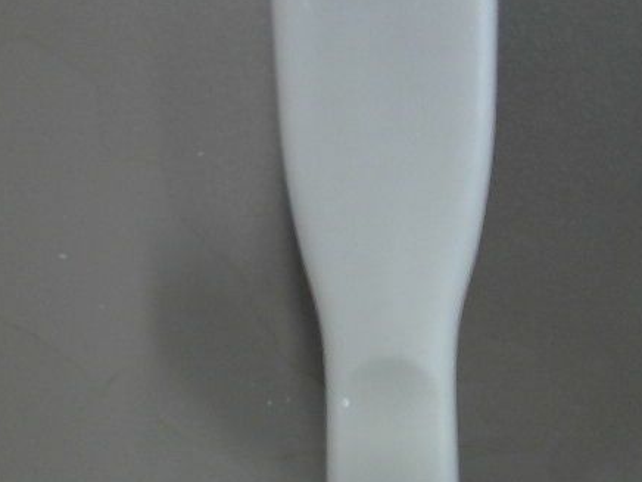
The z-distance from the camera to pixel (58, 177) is 188 mm.
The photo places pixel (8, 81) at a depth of 186 mm.
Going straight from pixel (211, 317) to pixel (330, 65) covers 84 mm.
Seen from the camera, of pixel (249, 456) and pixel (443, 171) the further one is pixel (249, 456).
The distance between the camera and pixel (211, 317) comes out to 187 mm.
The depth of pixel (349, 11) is 131 mm.
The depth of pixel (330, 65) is 132 mm.
